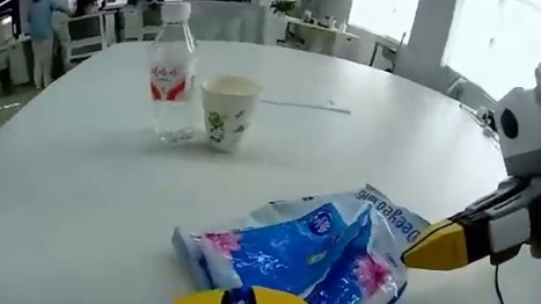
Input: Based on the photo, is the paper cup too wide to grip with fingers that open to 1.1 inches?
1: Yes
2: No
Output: 1
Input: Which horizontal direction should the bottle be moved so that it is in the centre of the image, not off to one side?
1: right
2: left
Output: 1
